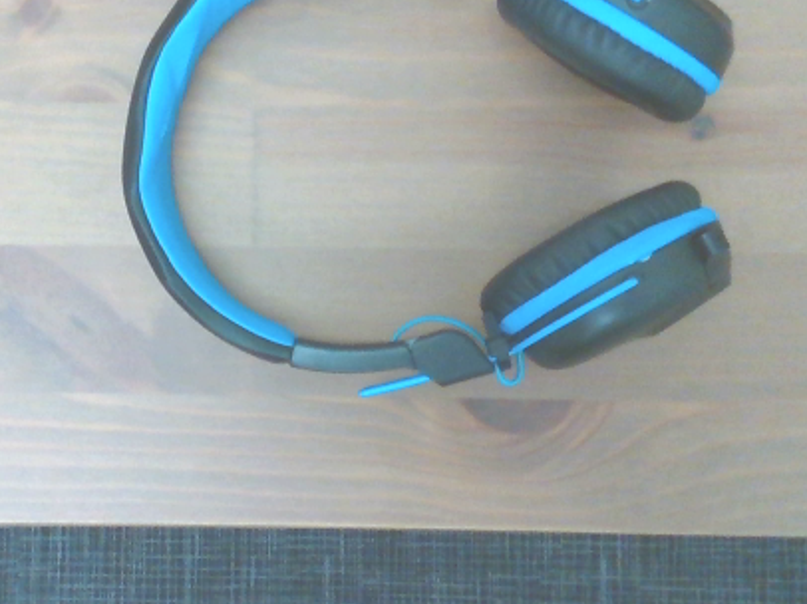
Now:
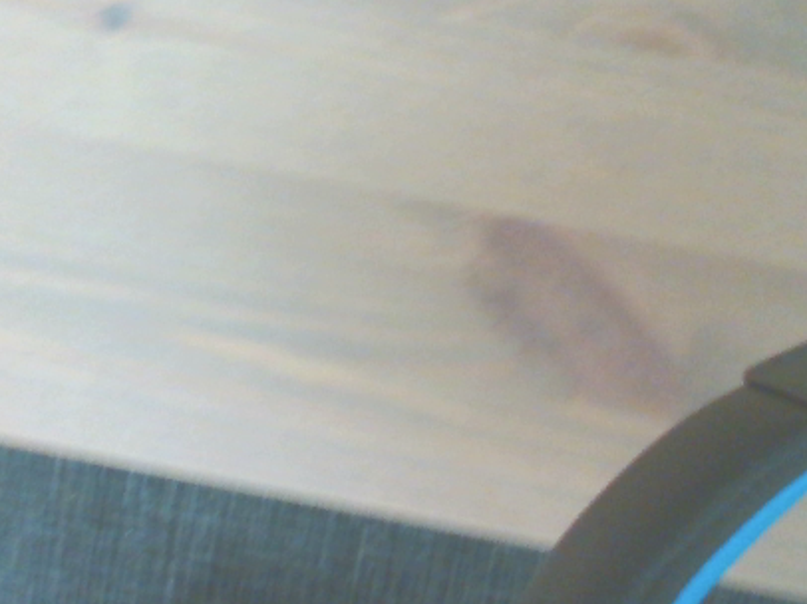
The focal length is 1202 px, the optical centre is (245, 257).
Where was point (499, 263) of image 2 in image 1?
[1, 287]
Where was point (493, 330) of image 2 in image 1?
[7, 340]
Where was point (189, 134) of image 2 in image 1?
out of view
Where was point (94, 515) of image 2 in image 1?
out of view
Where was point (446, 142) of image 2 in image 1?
out of view
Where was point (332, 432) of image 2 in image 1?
out of view
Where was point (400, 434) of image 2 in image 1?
out of view
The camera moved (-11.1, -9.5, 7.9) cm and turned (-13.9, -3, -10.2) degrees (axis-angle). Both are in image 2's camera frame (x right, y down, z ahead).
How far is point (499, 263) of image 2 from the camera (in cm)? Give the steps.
Match in image 1: (1, 287)
Lens distortion: small
Corrected for the turn = (1, 287) rotated by (13.9, 3, 10.2) degrees = (85, -46)
Parallax in x = 85 - 499 = -414 px
Pixels from centre = 85 - 245 = -160 px
Depth = (focal length × move right - pixels from centre × move ahead) / parallax = (1202 × (-11.1) - (-160) × 7.9) / (-414) = (-13342.2 - (-1264)) / (-414) = -12078.2 / (-414) = 29.2 cm
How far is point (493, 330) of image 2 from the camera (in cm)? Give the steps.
Match in image 1: (7, 340)
Lens distortion: small
Corrected for the turn = (7, 340) rotated by (13.9, 3, 10.2) degrees = (84, 10)
Parallax in x = 84 - 493 = -409 px
Pixels from centre = 84 - 245 = -161 px
Depth = (focal length × move right - pixels from centre × move ahead) / parallax = (1202 × (-11.1) - (-161) × 7.9) / (-409) = (-13342.2 - (-1271.9)) / (-409) = -12070.3 / (-409) = 29.5 cm
